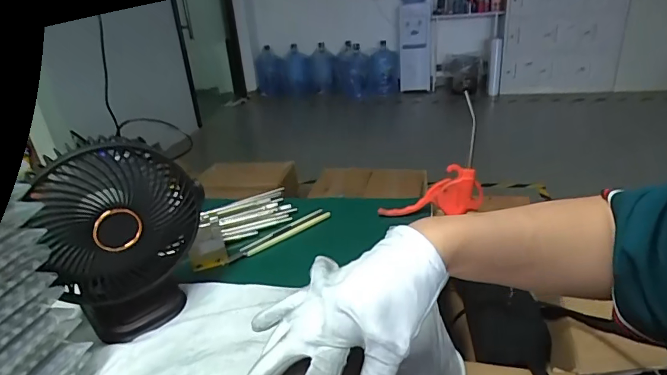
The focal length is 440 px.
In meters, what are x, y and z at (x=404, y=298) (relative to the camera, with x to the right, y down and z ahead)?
(0.045, 0.070, 0.277)

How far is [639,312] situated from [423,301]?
155 millimetres

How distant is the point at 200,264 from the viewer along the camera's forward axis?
1.703ft

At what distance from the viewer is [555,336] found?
2.041ft

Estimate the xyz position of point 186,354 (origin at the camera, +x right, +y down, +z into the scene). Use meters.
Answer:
(-0.131, 0.149, 0.391)

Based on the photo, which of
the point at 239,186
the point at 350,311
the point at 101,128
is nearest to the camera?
the point at 350,311

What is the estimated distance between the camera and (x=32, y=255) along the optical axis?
31.9 centimetres

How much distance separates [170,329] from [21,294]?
133 millimetres

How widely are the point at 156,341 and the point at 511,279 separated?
31.2 centimetres

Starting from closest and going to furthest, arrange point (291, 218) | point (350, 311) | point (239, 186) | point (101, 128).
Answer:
point (350, 311), point (291, 218), point (101, 128), point (239, 186)

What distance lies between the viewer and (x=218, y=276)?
52.4 centimetres

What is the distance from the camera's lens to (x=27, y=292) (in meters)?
0.317

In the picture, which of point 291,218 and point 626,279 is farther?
point 291,218

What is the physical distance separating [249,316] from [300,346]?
0.493ft

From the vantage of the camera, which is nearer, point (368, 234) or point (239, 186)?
point (368, 234)

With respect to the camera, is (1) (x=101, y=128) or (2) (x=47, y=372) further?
(1) (x=101, y=128)

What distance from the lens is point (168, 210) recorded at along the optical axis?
0.426 metres

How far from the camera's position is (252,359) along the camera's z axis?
0.379 metres

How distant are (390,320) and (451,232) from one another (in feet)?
0.245

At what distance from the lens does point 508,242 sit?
31.0cm

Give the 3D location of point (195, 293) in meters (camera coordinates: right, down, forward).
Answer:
(-0.150, 0.115, 0.476)

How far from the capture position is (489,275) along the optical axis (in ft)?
1.076

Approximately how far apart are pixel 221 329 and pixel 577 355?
47.0 cm
